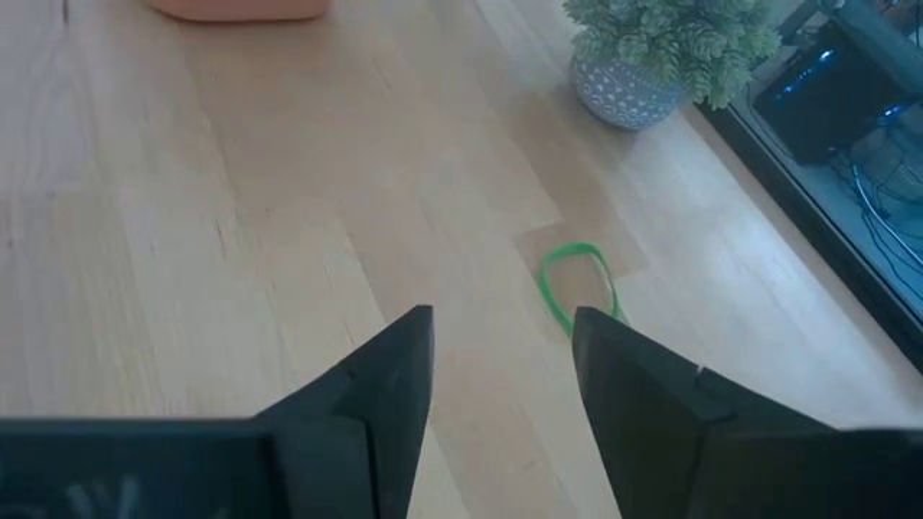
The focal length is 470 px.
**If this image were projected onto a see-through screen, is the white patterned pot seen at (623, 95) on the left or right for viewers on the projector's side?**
right

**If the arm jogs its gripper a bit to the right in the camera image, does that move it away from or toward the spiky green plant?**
toward

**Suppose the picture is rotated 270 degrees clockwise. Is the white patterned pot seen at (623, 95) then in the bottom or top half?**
top

